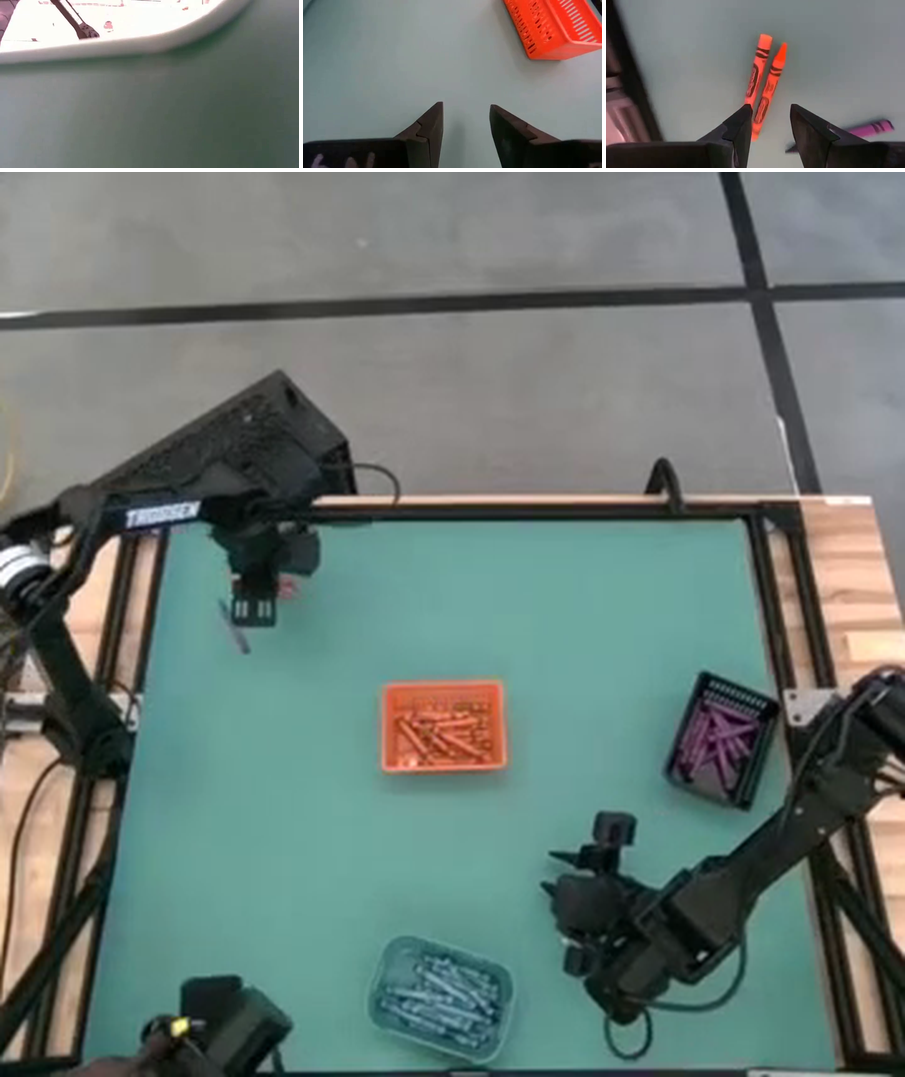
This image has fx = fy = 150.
fingertip-to-purple crayon at <872, 127> lateral offset - right by 3.3 in
Wrist image vertical direction from the tool axis for the purple crayon at <872, 127> - down
